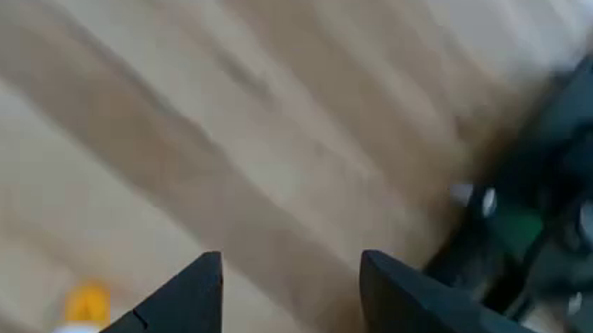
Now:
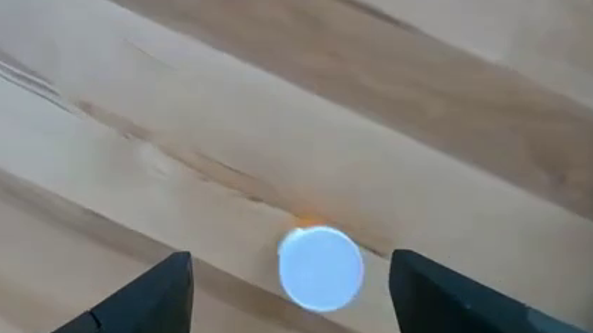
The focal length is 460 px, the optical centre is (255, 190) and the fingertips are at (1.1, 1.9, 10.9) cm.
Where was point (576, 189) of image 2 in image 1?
[305, 304]
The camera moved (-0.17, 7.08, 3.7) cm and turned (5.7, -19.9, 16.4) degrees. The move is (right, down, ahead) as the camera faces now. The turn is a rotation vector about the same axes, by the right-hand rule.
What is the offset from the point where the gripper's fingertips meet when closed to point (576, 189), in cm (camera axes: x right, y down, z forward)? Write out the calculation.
In image 1: (305, 304)
Lens distortion: small
Without the rotation = (305, 304) rotated by (-5.7, 19.9, -16.4) degrees = (527, 324)
Parallax in y = 324 - 189 = 135 px
Pixels from centre = 324 - 190 = 134 px
Depth = (focal length × move down - pixels from centre × move ahead) / parallax = (460 × 7.08 - 134 × 3.7) / 135 = (3256.8 - 495.8) / 135 = 2761 / 135 = 20.5 cm
Right of the camera ≈ 14.5 cm
Down from the camera ≈ 0.0 cm
From the fingertips = (right, down, depth) - fingertips = (14.5, 0.0, 20.5) - (1.1, 1.9, 10.9) = (13.4, -1.9, 9.6) cm
Between the fingers? no
